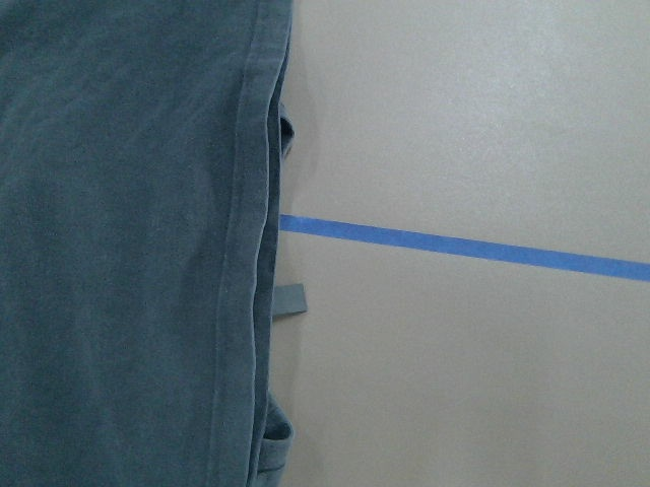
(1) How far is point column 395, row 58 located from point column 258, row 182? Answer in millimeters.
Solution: ~119mm
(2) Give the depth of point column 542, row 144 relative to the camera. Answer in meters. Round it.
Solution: It's 0.28m away.
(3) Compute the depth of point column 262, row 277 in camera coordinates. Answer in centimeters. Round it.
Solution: Maybe 27cm.
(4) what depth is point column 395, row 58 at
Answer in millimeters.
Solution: Estimated at 299mm.
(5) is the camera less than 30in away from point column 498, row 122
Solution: yes
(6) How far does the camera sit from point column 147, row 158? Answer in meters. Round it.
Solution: Approximately 0.29m.
